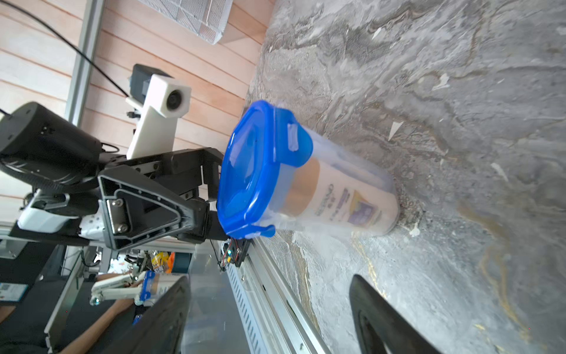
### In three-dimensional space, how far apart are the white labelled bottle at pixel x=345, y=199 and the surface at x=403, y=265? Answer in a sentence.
In the real scene, the white labelled bottle at pixel x=345, y=199 and the surface at x=403, y=265 are separated by 85 mm, point to point.

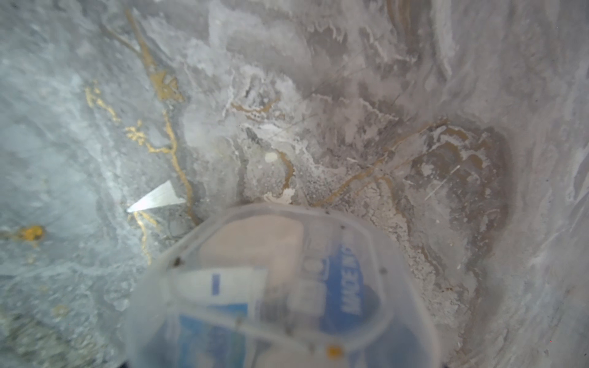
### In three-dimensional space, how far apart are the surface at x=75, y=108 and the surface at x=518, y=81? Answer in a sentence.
In the real scene, the surface at x=75, y=108 and the surface at x=518, y=81 are separated by 209 mm, point to point.

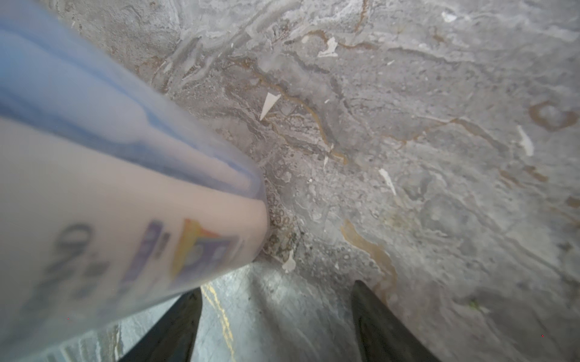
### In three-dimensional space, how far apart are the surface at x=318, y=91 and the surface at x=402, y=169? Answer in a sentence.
In the real scene, the surface at x=318, y=91 and the surface at x=402, y=169 are separated by 65 mm, point to point.

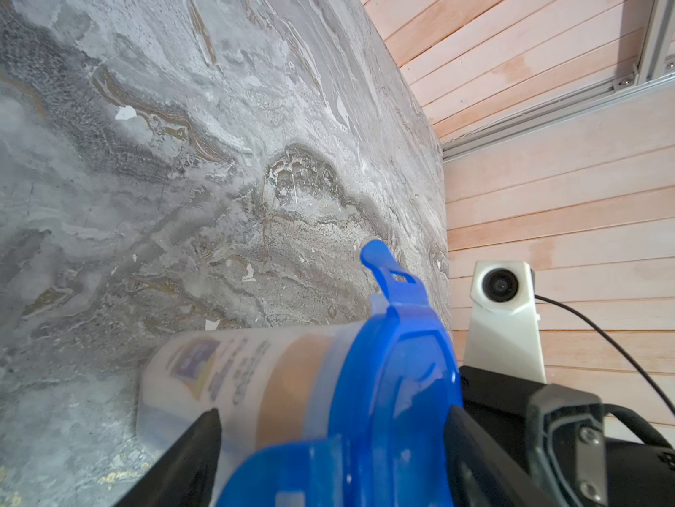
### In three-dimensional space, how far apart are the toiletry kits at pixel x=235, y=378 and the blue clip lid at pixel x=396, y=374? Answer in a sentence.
In the real scene, the toiletry kits at pixel x=235, y=378 and the blue clip lid at pixel x=396, y=374 are separated by 61 mm, point to point.

